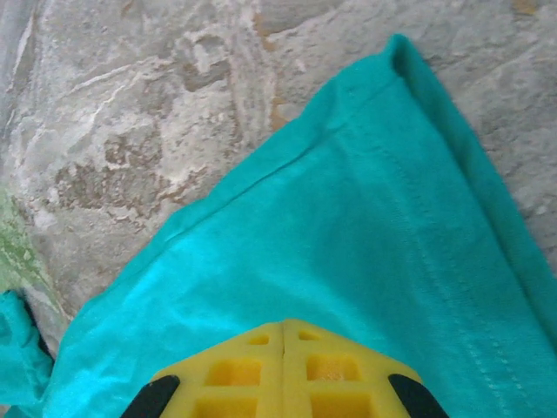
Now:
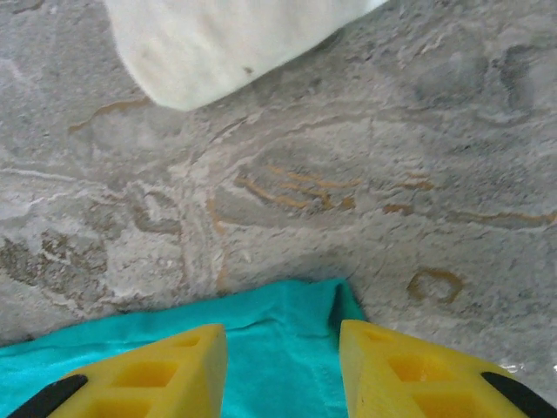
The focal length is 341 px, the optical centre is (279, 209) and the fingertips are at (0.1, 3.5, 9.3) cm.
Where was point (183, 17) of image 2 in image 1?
out of view
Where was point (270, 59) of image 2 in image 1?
out of view
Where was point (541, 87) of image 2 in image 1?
out of view
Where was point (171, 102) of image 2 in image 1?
out of view
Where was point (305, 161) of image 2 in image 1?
out of view
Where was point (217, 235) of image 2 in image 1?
[267, 55]
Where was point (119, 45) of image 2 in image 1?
out of view
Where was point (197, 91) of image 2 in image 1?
out of view
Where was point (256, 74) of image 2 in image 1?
out of view
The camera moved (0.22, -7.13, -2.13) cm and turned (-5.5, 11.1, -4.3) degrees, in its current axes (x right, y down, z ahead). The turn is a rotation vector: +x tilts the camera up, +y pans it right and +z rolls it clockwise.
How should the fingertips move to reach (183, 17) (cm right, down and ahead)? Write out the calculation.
Same point in image 1: out of view, so can't triangulate
Estimated depth ≈ 8.8 cm
Right of the camera = (x - centre x) · depth / focal length = (183 - 279) · 8.8 / 341 = -2.5 cm
Down from the camera = (y - centre y) · depth / focal length = (17 - 209) · 8.8 / 341 = -5.0 cm
Offset = (right, down, depth) - fingertips = (-2.5, -5.0, 8.8) - (0.1, 3.5, 9.3) = (-2.6, -8.5, -0.5) cm
Is that point where the fingertips would close? no
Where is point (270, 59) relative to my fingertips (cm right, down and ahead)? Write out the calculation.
Same point in image 1: out of view, so can't triangulate
Estimated depth ≈ 8.8 cm
Right of the camera = (x - centre x) · depth / focal length = (270 - 279) · 8.8 / 341 = -0.2 cm
Down from the camera = (y - centre y) · depth / focal length = (59 - 209) · 8.8 / 341 = -3.9 cm
Offset = (right, down, depth) - fingertips = (-0.2, -3.9, 8.8) - (0.1, 3.5, 9.3) = (-0.3, -7.4, -0.5) cm
Is that point where the fingertips would close? no
